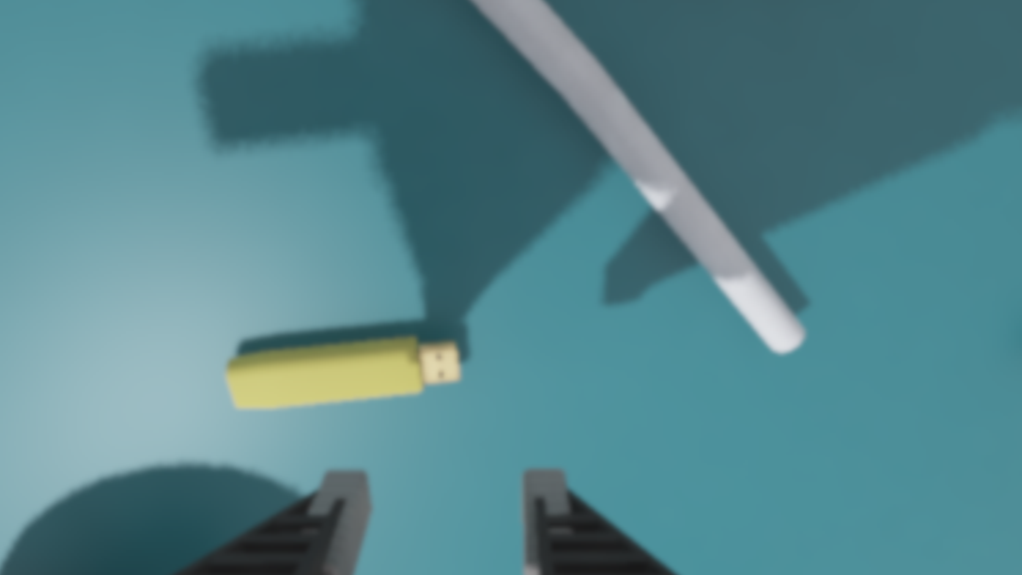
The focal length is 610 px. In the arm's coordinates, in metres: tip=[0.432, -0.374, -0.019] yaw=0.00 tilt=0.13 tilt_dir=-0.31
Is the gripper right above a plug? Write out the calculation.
Plug: at (341, 371)
Going straight down, the gripper lands at: (441, 385)
Error right in the image ~ -0.018 m
Error up in the image ~ 0.008 m
Image right, in the arm's axes = (cos(yaw), sin(yaw)) = (cos(0.00), sin(0.00)) = (1.000, 0.000)
Image up, in the arm's axes = (-sin(yaw), cos(yaw)) = (0.000, 1.000)
Move = error right * image right + error up * image up = -0.018 * (1.000, 0.000) + 0.008 * (0.000, 1.000) = (-0.018, 0.008) m
Target = tip + move = (0.432, -0.374) + (-0.018, 0.008) = (0.414, -0.366) m
Length of the move = sqrt((-0.018)**2 + 0.008**2) = 0.01970 m
Lined up (within 0.02 m)? 0.01970 < 0.02, so yes
